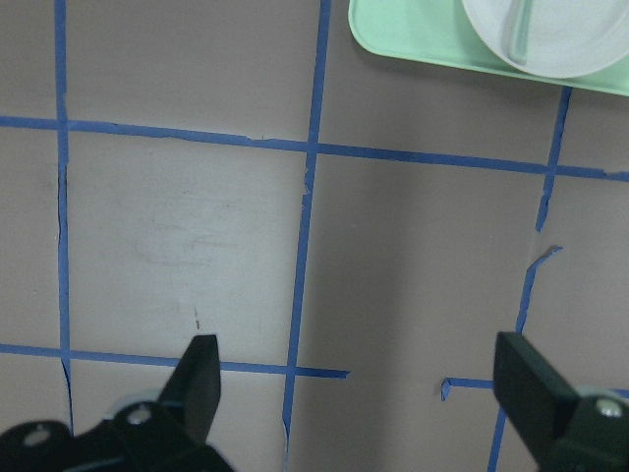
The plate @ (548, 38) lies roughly 39.6 centimeters from the fingertips.
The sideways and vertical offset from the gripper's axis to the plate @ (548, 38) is 19.1 centimeters right and 16.1 centimeters up.
